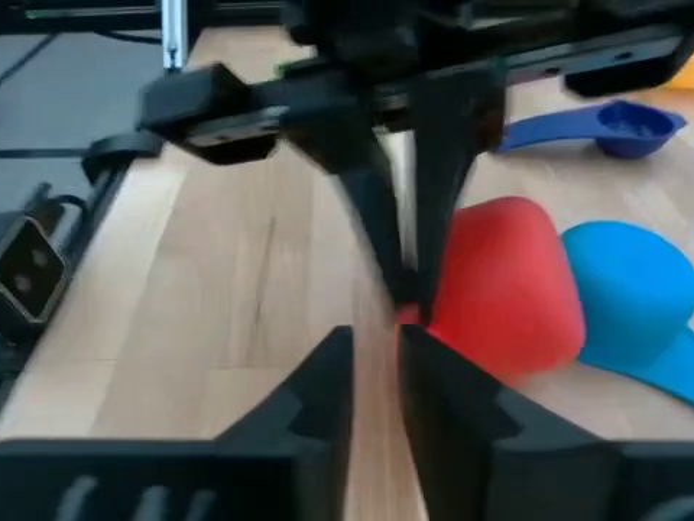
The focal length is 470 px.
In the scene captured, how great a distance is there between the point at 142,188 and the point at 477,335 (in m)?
0.263

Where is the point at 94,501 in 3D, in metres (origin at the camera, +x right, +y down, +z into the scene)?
(-0.020, 0.019, 0.035)

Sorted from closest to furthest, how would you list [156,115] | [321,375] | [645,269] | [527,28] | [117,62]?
[321,375] < [527,28] < [156,115] < [645,269] < [117,62]

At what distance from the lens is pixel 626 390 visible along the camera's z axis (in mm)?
215

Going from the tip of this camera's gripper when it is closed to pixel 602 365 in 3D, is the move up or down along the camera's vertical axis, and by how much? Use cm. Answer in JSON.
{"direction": "down", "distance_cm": 3.0}

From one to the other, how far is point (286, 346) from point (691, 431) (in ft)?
0.591

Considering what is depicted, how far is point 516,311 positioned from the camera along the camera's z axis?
6.23 inches

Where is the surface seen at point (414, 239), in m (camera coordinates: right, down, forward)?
(0.022, -0.007, 0.153)

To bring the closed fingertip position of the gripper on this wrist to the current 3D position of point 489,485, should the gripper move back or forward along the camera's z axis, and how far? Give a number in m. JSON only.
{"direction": "back", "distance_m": 0.050}

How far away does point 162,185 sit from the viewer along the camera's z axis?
1.081ft

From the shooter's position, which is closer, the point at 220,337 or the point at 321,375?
the point at 321,375

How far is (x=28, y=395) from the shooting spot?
21.3 cm

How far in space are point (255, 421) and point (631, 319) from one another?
19.7 centimetres

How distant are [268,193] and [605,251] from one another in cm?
20.5

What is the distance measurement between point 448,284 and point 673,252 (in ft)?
0.429

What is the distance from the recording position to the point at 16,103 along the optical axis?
209.3 cm

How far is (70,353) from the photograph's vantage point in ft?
0.750

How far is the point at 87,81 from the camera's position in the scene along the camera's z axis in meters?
2.244

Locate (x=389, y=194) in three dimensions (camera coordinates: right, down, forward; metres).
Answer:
(0.014, -0.022, 0.159)

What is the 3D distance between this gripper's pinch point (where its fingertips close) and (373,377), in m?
0.116

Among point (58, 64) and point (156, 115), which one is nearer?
point (156, 115)

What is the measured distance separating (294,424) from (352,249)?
22.1 centimetres

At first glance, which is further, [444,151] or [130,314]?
[130,314]

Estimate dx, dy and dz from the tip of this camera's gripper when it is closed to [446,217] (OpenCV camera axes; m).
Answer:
(0.026, -0.033, 0.042)

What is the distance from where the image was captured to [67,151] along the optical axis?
5.856 ft

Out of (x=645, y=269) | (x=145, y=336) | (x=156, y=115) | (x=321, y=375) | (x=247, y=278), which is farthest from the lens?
(x=247, y=278)

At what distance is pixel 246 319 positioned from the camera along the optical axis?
0.802 feet
